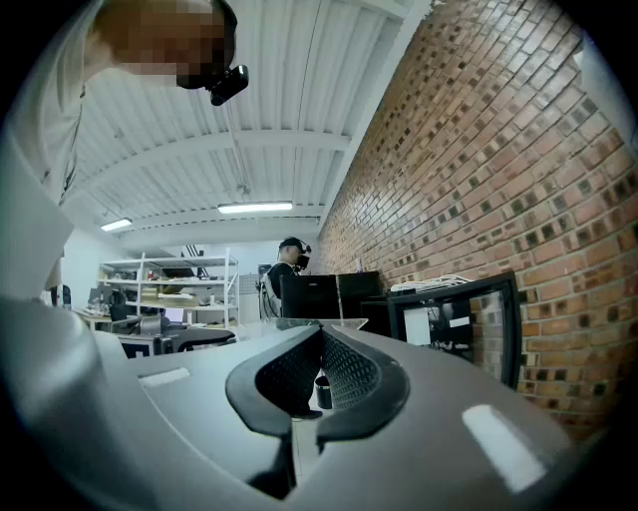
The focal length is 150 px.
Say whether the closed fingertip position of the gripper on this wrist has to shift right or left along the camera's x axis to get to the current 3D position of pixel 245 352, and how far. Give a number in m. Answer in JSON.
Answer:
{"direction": "left", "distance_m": 0.032}

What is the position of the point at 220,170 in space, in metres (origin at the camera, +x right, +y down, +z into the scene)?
(-1.514, -1.248, 1.873)

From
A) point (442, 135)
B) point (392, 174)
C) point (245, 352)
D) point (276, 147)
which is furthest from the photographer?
point (276, 147)

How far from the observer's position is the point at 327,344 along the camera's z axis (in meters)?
0.096

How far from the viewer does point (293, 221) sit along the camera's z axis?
11.341 feet

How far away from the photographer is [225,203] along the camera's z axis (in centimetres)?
263.8

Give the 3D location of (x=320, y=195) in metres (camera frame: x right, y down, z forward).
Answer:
(0.000, -1.133, 2.868)

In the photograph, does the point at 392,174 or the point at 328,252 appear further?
the point at 328,252

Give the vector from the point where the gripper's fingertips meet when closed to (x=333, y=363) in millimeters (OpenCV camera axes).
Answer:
(16, 22, -19)

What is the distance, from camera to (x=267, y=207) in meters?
2.283

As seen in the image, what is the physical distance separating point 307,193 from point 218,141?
174.0 centimetres

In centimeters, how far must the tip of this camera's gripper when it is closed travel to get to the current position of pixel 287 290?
82.6

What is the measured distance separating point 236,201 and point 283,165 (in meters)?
1.278

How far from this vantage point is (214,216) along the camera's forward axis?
116.66 inches

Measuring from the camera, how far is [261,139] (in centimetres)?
142.4

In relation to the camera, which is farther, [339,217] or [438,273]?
[339,217]

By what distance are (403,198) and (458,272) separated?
1.843ft

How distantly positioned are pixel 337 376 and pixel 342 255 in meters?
1.999

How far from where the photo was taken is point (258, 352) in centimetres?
6.6

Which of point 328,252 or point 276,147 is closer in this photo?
point 276,147

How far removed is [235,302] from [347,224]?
2680 mm

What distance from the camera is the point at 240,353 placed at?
0.064m

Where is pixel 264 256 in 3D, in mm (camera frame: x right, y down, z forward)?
(-1461, 123, 3794)

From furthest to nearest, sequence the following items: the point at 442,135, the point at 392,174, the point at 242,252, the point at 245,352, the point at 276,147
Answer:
1. the point at 242,252
2. the point at 276,147
3. the point at 392,174
4. the point at 442,135
5. the point at 245,352

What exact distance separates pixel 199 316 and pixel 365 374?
4.869m

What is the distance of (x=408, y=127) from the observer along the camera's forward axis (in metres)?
0.702

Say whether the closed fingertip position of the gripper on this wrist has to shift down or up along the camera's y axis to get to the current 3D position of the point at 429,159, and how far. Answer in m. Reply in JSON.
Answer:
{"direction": "up", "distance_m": 0.552}
